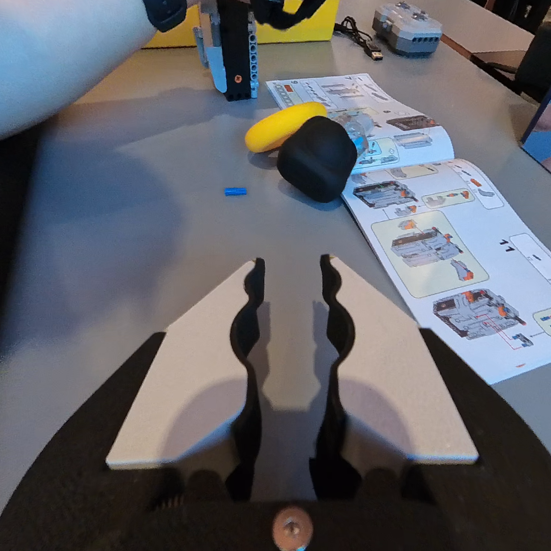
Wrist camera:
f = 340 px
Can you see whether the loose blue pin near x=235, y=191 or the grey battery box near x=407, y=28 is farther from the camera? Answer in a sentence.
That's the grey battery box.
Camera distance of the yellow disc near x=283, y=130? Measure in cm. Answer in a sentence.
The yellow disc near x=283, y=130 sits about 25.2 centimetres away.
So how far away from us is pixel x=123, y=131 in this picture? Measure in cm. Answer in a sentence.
The depth is 31.8 centimetres.
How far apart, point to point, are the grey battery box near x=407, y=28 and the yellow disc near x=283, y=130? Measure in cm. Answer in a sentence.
My estimate is 31.4 centimetres.
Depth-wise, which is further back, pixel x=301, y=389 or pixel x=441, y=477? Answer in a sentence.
It's pixel x=301, y=389.
